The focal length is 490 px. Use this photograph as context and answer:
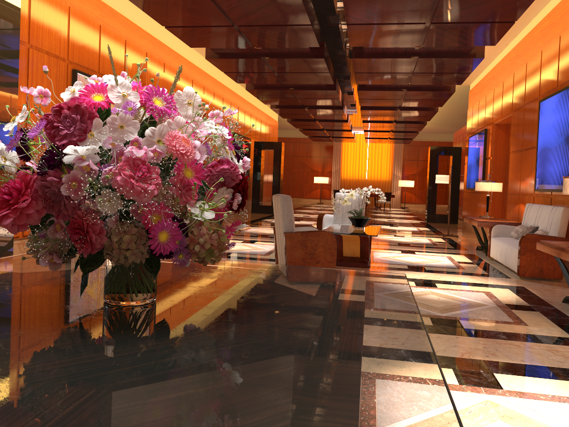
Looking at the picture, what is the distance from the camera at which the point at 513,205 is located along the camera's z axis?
923 centimetres

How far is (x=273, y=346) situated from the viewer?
1.04 metres

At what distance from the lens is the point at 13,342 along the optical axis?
3.27ft

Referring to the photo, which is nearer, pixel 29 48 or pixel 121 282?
pixel 121 282

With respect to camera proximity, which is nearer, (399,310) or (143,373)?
(143,373)

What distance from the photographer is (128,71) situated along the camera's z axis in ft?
28.2

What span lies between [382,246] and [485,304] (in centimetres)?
441

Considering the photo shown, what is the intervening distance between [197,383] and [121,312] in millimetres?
492

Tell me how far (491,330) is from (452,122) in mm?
20052

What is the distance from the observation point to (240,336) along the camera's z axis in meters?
1.10

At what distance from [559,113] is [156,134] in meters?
7.24

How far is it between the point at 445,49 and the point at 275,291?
7.48m

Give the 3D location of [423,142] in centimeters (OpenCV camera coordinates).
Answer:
(769, -287, 2731)

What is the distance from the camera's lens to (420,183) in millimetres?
27347

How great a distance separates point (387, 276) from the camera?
6.32 feet

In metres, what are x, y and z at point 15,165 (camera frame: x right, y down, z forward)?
(-0.65, -0.07, 1.19)

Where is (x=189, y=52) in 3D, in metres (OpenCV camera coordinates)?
(-2.22, -3.28, 11.45)

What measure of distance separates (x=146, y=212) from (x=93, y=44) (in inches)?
285

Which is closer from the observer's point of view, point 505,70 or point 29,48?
point 29,48

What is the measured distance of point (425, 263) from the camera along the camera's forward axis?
7.20m

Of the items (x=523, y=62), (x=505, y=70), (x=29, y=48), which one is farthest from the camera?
(x=505, y=70)

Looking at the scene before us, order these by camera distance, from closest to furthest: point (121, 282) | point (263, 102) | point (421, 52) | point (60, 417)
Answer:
point (60, 417) → point (121, 282) → point (421, 52) → point (263, 102)

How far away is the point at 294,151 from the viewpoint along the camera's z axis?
2858cm
